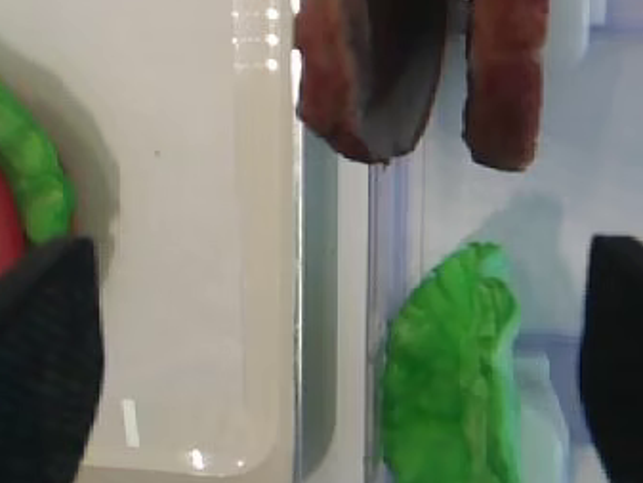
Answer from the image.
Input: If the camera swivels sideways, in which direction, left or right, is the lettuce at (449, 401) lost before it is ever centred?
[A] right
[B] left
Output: B
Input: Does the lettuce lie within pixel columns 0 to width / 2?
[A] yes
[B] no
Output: B
